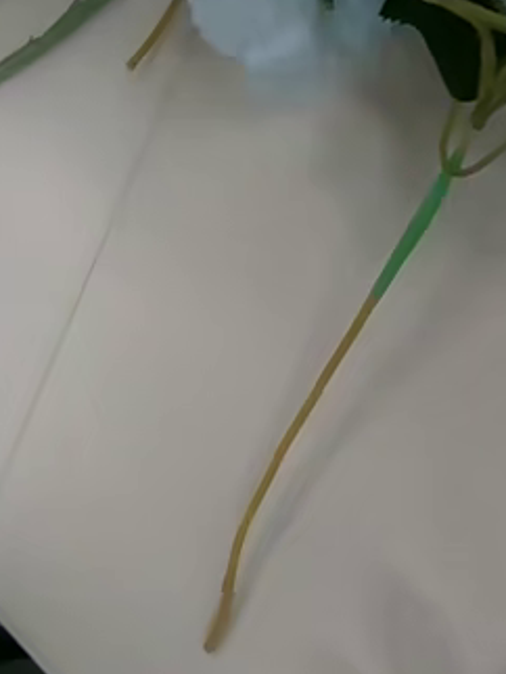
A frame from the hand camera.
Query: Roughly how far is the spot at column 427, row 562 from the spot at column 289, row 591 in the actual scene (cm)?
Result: 5.5 cm
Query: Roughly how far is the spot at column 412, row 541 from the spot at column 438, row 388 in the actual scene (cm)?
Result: 5.1 cm
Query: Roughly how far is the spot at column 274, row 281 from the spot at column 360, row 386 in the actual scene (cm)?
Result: 4.8 cm
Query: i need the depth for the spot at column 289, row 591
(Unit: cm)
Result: 29.1 cm
